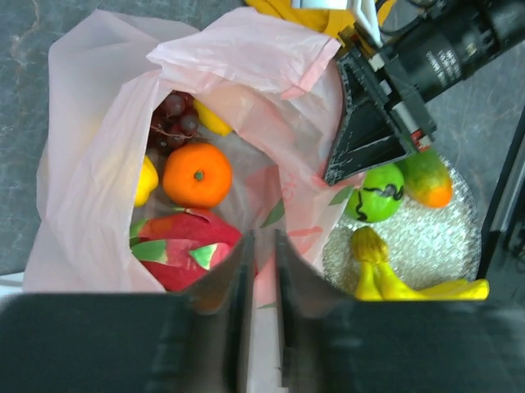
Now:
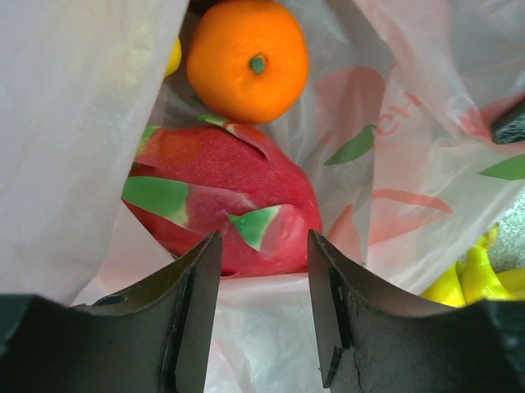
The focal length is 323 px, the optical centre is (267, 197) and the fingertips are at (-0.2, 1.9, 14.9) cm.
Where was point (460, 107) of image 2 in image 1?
[308, 174]
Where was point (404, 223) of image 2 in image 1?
[305, 247]
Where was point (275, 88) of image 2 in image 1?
[211, 185]
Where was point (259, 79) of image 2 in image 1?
[201, 182]
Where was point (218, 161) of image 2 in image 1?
[182, 227]
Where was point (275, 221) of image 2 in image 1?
[216, 253]
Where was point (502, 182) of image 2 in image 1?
[337, 205]
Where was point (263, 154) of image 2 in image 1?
[207, 220]
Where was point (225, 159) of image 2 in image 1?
[185, 226]
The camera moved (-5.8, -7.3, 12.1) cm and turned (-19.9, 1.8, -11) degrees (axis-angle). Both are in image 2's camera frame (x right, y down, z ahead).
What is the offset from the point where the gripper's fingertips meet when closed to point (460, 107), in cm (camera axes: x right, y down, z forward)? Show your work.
In image 1: (308, 174)
Lens distortion: small
Without the rotation = (308, 174) rotated by (19.9, -1.8, 11) degrees = (316, 63)
Disparity in x = 316 - 460 = -144 px
Pixels from centre = 316 - 267 = 49 px
Depth = (focal length × move right - pixels from centre × move ahead) / disparity = (323 × (-5.8) - 49 × 12.1) / (-144) = (-1873.4 - 592.9) / (-144) = -2466.3 / (-144) = 17.1 cm
Right of the camera ≈ 10.4 cm
Down from the camera ≈ -4.8 cm
Offset = (right, down, depth) - fingertips = (10.4, -4.8, 17.1) - (-0.2, 1.9, 14.9) = (10.6, -6.7, 2.2) cm
Is that point where the fingertips would close? no
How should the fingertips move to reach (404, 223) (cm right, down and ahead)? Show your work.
In image 1: (305, 247)
Lens distortion: small
Without the rotation = (305, 247) rotated by (19.9, -1.8, 11) degrees = (295, 140)
Disparity in x = 295 - 404 = -109 px
Pixels from centre = 295 - 267 = 28 px
Depth = (focal length × move right - pixels from centre × move ahead) / disparity = (323 × (-5.8) - 28 × 12.1) / (-109) = (-1873.4 - 338.8) / (-109) = -2212.2 / (-109) = 20.3 cm
Right of the camera = (x - centre x) × depth / focal length = (404 - 267) × 20.3 / 323 = 8.6 cm
Down from the camera = (y - centre y) × depth / focal length = (223 - 197) × 20.3 / 323 = 1.6 cm
Offset = (right, down, depth) - fingertips = (8.6, 1.6, 20.3) - (-0.2, 1.9, 14.9) = (8.8, -0.3, 5.4) cm
Is that point where the fingertips would close? no
